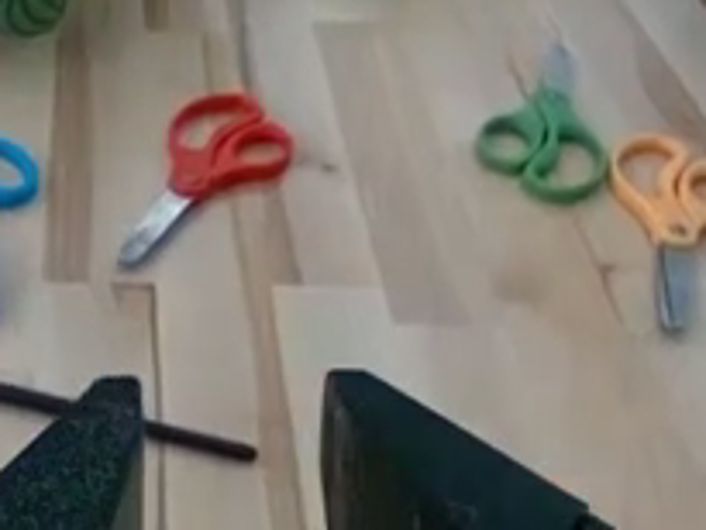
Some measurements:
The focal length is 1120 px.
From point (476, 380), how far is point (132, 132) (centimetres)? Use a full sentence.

From point (476, 380) to point (132, 132) it is 18.8 centimetres.

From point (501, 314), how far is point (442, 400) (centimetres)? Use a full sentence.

From point (501, 314) to point (442, 400) it is 5.4 centimetres.

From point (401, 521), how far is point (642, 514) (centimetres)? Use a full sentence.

From point (401, 521) to point (642, 514) it is 31.3 centimetres.

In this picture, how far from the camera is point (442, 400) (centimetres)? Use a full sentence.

Seen from the camera, point (442, 400) lies at a depth of 40.2 centimetres.

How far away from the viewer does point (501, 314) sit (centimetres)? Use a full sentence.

Point (501, 314) is at a depth of 44.1 centimetres.

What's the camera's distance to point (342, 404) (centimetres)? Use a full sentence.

The camera's distance to point (342, 404) comes out to 10.2 centimetres.

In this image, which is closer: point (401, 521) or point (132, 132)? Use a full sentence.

In the depth comparison of point (401, 521) and point (132, 132), the closer one is point (401, 521).

